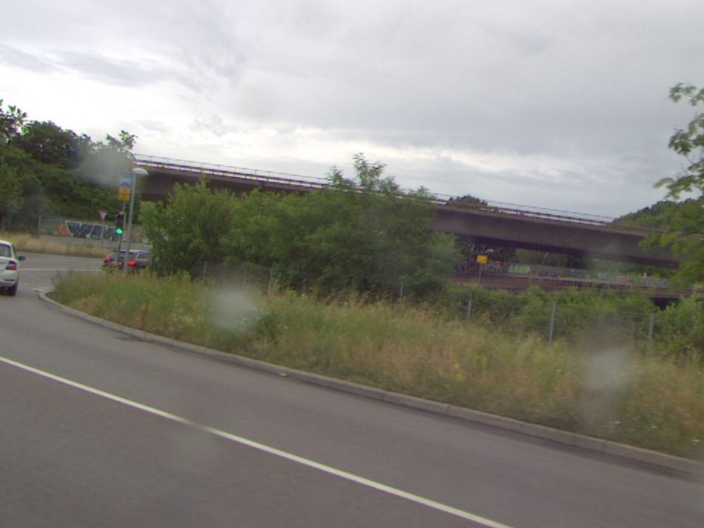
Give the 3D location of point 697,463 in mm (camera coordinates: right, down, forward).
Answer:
(3722, 2073, 7661)

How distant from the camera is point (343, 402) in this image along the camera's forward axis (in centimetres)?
997

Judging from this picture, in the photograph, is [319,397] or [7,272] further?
[7,272]

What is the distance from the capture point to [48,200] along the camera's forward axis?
69.2m

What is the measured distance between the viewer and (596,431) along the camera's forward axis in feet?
28.6

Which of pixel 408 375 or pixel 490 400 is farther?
pixel 408 375

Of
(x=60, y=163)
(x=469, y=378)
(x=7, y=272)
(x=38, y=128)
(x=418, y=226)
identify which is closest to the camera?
(x=469, y=378)

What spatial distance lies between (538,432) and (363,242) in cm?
1367

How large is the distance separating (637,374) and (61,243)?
5489 centimetres

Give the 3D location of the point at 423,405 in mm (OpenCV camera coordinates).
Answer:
(978, 1838, 10129)

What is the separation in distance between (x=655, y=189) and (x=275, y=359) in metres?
6.58

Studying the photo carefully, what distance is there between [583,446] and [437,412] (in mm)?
2143

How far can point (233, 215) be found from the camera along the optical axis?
33517 mm

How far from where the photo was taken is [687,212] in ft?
34.8

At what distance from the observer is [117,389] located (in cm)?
895

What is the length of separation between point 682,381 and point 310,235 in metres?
15.8

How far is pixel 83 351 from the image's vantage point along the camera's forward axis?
12081 millimetres

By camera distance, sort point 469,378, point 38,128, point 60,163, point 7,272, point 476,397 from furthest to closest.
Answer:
point 38,128 → point 60,163 → point 7,272 → point 469,378 → point 476,397

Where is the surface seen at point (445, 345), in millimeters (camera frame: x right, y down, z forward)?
(1613, 1343, 12838)

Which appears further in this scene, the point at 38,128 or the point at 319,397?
the point at 38,128

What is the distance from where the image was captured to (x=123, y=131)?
7816cm

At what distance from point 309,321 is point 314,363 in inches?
68.0

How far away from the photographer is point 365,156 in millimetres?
23332
